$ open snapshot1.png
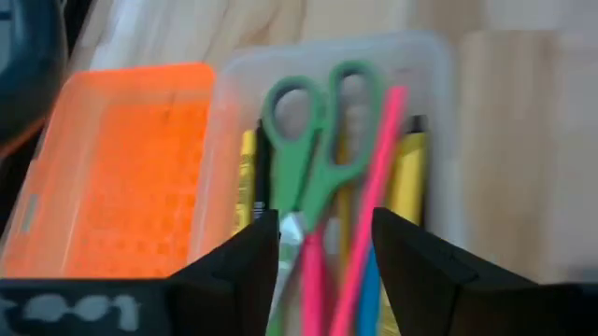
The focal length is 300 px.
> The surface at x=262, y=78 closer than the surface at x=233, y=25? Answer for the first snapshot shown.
yes
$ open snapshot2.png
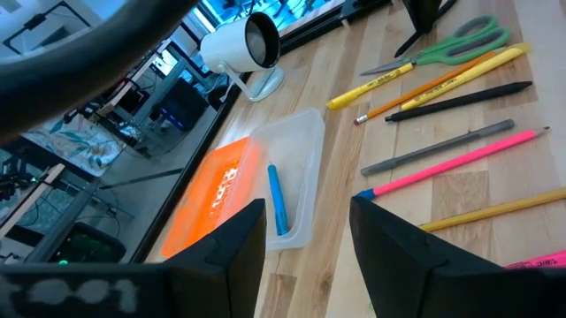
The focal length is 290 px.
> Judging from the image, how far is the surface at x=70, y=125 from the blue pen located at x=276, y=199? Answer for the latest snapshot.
3.946 m
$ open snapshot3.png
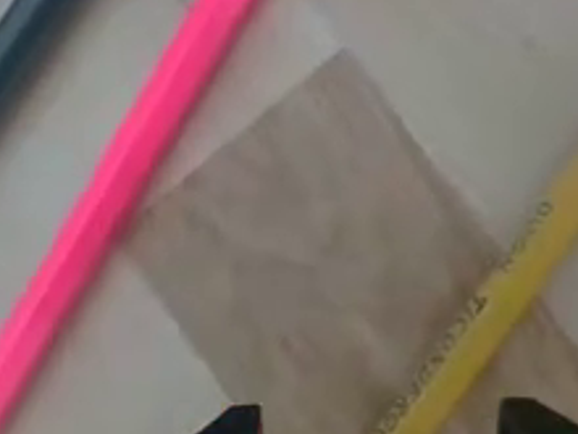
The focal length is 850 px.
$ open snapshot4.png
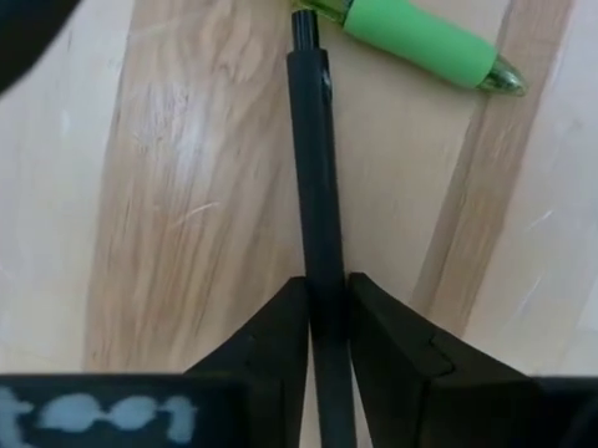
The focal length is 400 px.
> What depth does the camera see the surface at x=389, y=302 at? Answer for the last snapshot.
0.088 m
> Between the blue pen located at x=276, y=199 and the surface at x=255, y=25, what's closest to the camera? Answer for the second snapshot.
the blue pen located at x=276, y=199
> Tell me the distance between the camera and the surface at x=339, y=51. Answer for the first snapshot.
0.174 m
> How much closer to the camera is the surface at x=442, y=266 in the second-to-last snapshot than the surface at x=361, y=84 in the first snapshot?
0.065 m
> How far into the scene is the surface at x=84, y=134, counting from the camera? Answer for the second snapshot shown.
3.451 m
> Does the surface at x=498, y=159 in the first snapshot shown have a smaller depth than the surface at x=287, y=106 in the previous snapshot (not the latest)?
no
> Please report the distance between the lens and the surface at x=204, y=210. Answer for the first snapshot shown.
0.181 m
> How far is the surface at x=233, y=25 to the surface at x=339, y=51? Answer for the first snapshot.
0.118 m
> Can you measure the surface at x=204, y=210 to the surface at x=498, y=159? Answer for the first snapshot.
0.168 m
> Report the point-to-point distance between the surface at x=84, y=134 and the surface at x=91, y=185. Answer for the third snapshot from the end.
0.980 m
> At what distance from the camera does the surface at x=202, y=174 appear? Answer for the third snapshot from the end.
0.552 m
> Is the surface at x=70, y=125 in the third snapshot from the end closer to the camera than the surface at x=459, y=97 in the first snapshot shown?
no
